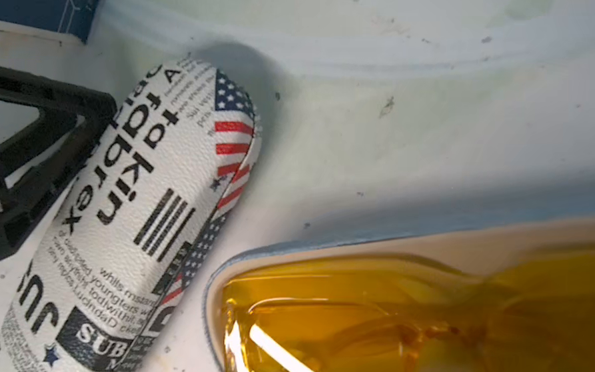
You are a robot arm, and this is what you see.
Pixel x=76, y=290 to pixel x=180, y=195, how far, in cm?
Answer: about 5.3 cm
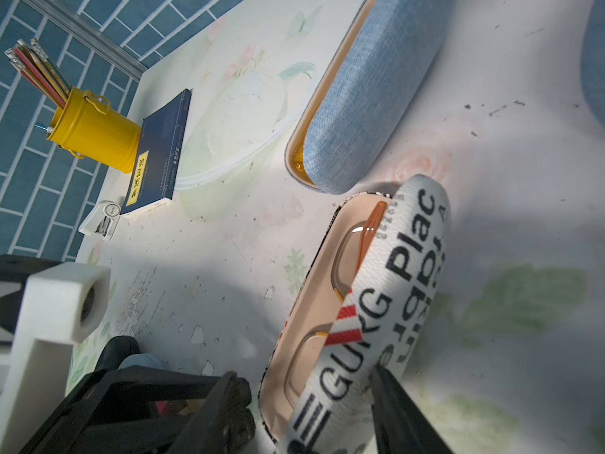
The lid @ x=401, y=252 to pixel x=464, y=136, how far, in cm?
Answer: about 12.0 cm
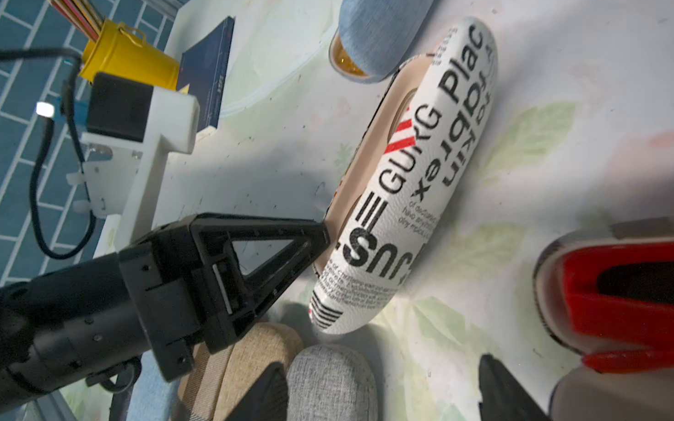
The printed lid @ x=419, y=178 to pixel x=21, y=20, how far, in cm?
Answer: about 82.2 cm
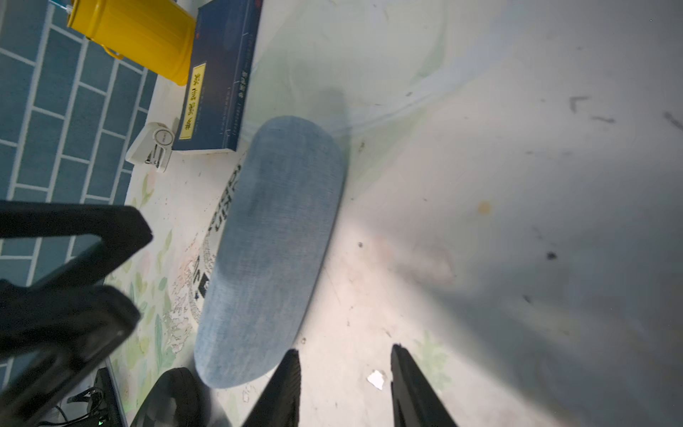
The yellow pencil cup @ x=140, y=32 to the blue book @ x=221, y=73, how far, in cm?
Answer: about 11.9 cm
